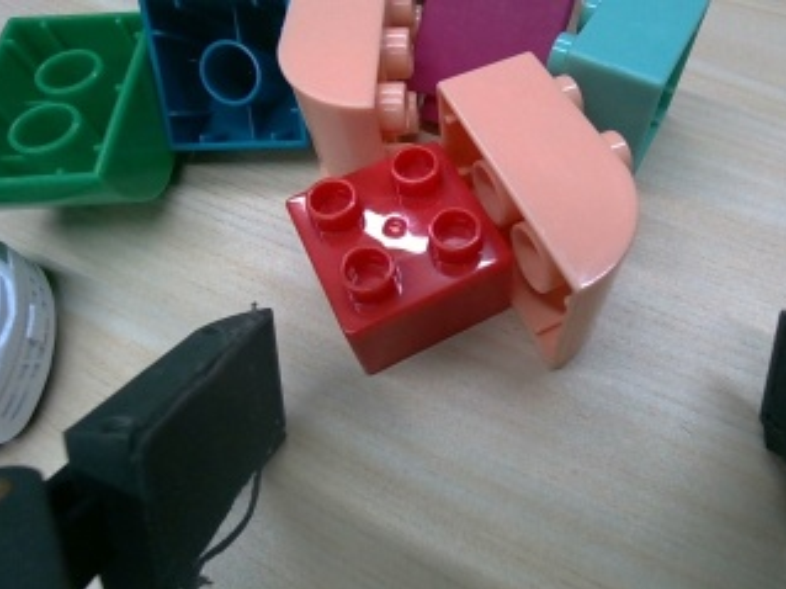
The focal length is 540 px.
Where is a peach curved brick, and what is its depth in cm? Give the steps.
Location: (343, 48)
Opposite edges: (294, 87), (403, 85)
Size in the image = sqrt((403 - 294)^2 + (87 - 85)^2) = 109 px
Real size ≈ 1.9 cm
Depth = focal length * real size / size in the image = 540 * 1.9 / 109 = 9.4 cm
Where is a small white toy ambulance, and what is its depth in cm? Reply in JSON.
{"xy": [3, 314], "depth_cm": 9.4}
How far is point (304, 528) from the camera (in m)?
0.09
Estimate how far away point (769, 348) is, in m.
0.10
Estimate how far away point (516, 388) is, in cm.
10.2
